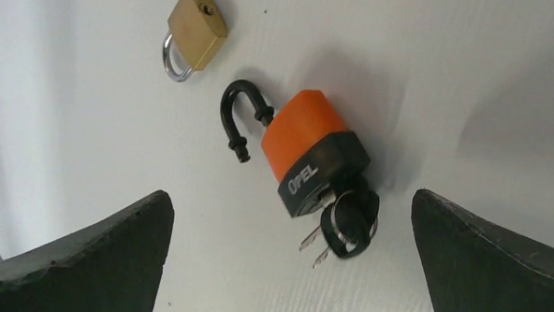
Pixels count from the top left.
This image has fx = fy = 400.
In which direction, leftward or rightward from the camera, would a sideways sweep of the orange padlock seen at (311,149) bring it into contact with the brass padlock seen at (197,25)?
Options: rightward | leftward
leftward
So that the arms' paths don't cross, which object should the right-hand arm in the image handle, the key seen at (348,216) or the brass padlock seen at (197,25)?
Options: the brass padlock | the key
the key
With image rows numbered from the top starting at zero, is the row number of the key seen at (348,216) smaller than that of the orange padlock seen at (311,149)?
Options: no | yes
no
